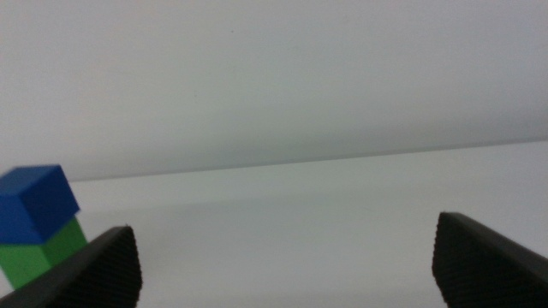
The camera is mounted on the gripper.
**Question:** What is the lateral distance, with direction, from the gripper tips to the green cube at (43, 251)?
**Answer:** About 200 mm to the left, I think.

**Question:** How far do I need to slide sideways to line up with the blue cube at (34, 204)?
**Answer:** That's 203 mm to the left.

